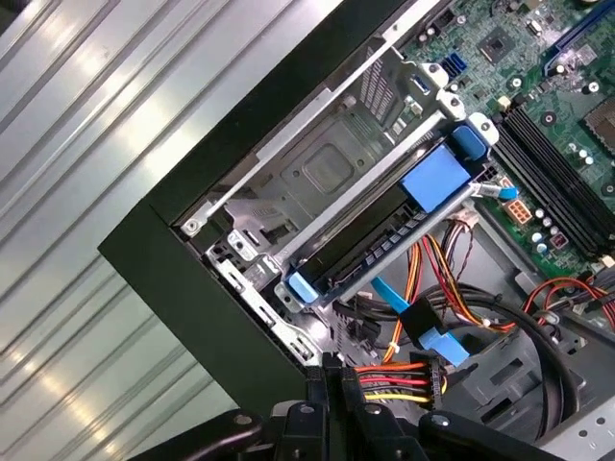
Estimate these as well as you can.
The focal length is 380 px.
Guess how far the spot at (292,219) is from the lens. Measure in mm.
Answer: 344 mm
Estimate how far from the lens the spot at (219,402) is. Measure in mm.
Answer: 376 mm
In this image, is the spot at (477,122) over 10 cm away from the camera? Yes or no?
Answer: Yes
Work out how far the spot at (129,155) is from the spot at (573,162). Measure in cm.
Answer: 39.1 cm
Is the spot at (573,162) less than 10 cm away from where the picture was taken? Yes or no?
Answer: No
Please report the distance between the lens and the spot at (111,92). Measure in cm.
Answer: 35.4 cm
